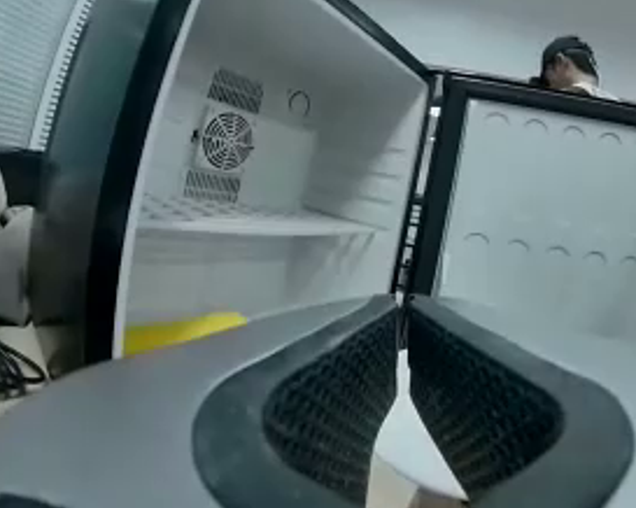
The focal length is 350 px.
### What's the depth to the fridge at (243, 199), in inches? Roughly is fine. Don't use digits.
Twenty-one inches

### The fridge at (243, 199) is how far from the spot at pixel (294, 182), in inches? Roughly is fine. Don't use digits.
Four inches

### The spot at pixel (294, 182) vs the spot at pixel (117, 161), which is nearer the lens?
The spot at pixel (117, 161)

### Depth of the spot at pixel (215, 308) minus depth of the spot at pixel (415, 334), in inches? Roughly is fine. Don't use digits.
Eighteen inches

